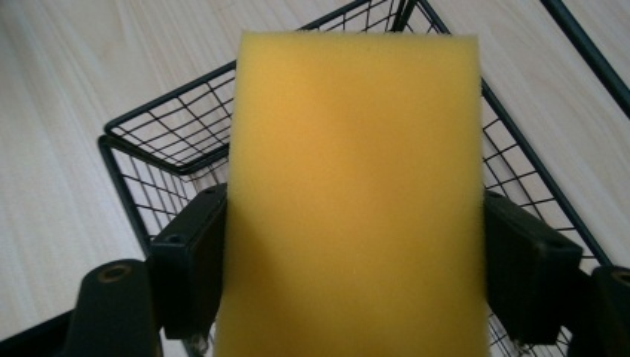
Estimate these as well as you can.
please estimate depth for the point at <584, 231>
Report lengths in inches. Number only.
5.0
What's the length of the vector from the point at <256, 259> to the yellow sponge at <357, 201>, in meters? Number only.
0.029
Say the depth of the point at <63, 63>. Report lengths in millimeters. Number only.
216
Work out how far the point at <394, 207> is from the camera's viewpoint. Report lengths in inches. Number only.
3.2
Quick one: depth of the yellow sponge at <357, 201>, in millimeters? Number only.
81
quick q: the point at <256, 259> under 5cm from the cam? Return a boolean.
False
